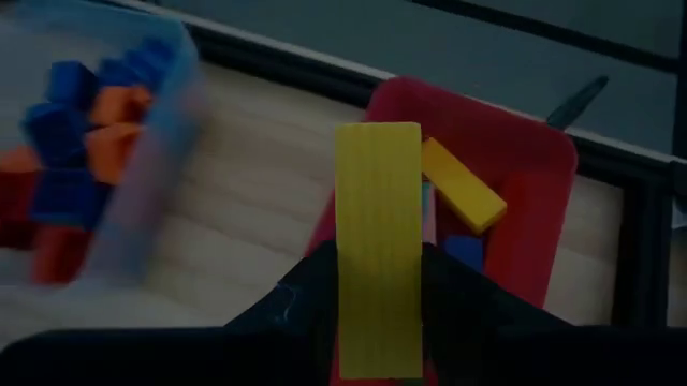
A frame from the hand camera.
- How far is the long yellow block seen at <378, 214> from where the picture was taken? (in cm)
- 9.4 centimeters
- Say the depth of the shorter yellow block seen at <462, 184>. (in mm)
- 236 millimeters
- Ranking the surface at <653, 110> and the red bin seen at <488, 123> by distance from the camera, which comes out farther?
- the surface at <653, 110>
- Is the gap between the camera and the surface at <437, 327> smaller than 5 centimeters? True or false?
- false
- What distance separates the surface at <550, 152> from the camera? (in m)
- 0.219 meters
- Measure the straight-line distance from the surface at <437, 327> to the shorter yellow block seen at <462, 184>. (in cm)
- 16.6 centimeters
